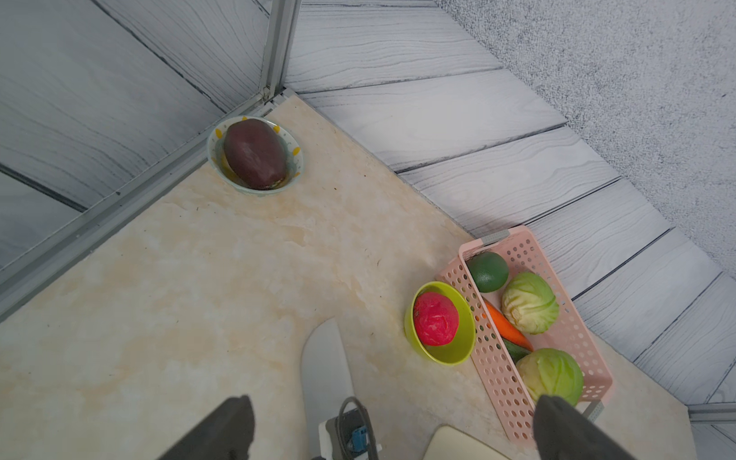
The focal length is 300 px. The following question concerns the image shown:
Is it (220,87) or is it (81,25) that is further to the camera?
(220,87)

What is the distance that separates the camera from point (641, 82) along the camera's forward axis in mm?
375

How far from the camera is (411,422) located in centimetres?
39.3

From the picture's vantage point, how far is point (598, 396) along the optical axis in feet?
1.50

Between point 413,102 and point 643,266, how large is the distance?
499mm

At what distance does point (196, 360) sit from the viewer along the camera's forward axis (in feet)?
1.08

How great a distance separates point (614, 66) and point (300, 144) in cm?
45.9

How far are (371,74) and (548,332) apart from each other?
533mm

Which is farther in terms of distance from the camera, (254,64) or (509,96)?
(254,64)

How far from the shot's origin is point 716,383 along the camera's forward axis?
2.036 feet

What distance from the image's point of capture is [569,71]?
40.0cm

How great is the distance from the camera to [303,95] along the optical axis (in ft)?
1.90

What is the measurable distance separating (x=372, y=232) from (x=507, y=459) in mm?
367

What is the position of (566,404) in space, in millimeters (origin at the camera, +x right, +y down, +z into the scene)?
(56, 46, 82)

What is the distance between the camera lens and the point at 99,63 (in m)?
0.31

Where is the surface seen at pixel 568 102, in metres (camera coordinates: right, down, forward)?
(0.290, -0.172, 0.424)

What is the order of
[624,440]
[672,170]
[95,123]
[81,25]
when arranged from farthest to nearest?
[624,440]
[672,170]
[95,123]
[81,25]

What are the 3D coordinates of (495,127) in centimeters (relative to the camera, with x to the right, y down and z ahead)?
(20.9, -15.5, 48.2)

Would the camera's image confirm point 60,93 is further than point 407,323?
No

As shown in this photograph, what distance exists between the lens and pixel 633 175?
447 millimetres

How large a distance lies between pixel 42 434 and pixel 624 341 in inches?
36.38

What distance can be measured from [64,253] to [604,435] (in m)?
0.48

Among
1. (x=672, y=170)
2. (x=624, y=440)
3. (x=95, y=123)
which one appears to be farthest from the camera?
(x=624, y=440)
